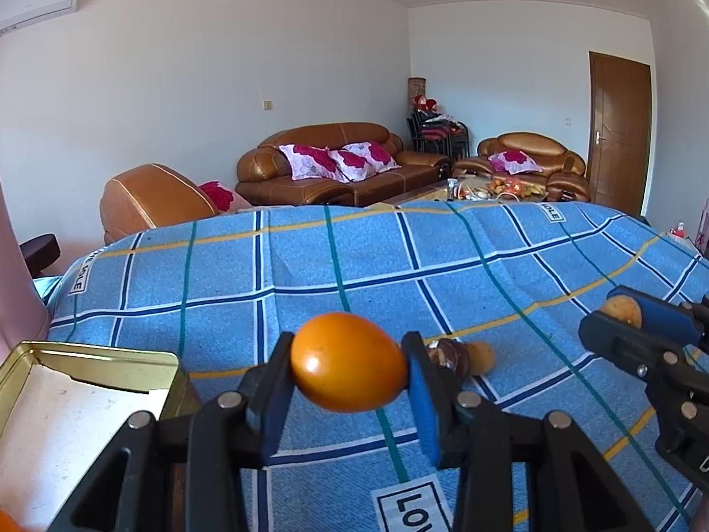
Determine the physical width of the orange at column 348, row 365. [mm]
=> 39
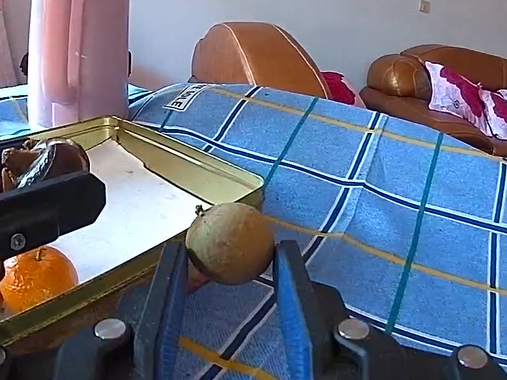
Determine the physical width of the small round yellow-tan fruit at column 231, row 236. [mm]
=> 26
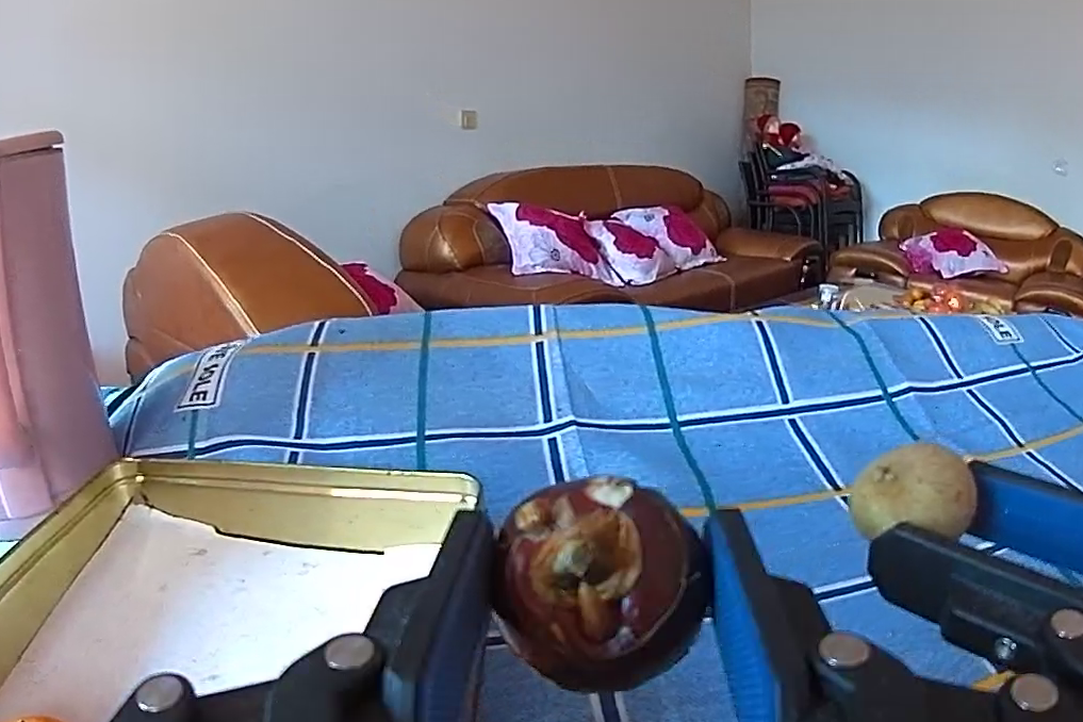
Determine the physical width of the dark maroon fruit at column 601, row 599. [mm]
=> 37
